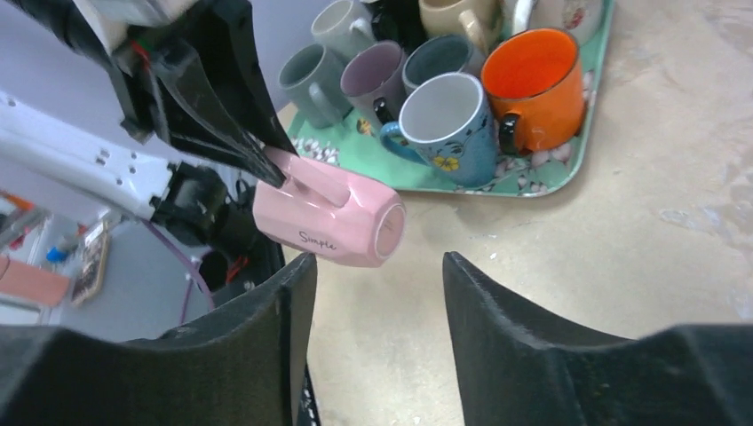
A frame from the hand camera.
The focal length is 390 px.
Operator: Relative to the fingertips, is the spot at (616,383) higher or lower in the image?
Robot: lower
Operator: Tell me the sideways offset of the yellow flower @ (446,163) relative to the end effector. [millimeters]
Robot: right by 60
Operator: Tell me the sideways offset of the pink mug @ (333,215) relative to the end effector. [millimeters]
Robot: left by 37
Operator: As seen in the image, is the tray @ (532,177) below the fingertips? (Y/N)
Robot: N
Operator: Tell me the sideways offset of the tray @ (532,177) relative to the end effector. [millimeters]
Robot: right by 152
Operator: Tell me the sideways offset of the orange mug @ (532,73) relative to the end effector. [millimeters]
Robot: right by 151
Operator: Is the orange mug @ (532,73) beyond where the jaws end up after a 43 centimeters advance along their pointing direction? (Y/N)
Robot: N
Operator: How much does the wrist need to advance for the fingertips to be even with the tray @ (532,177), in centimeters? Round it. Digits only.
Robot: 19
